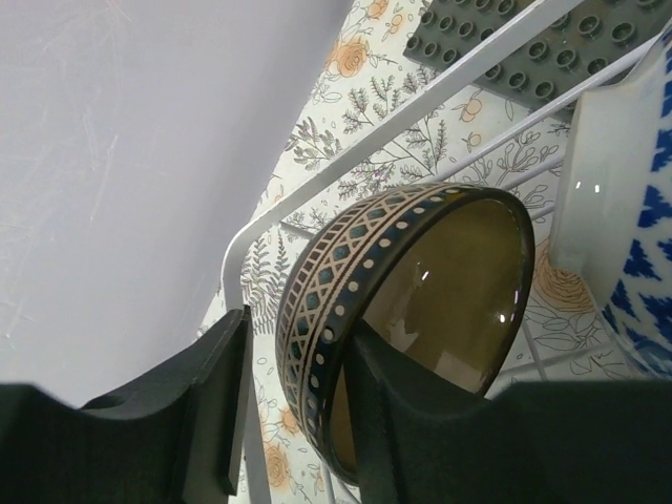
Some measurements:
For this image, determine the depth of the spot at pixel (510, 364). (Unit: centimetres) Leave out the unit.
22.5
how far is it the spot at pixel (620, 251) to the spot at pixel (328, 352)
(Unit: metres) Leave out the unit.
0.071
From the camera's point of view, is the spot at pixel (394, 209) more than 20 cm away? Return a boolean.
False
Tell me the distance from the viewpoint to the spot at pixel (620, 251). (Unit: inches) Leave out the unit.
4.0
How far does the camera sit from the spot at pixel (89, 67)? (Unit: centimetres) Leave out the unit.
31.4
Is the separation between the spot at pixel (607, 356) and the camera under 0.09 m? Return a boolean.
False
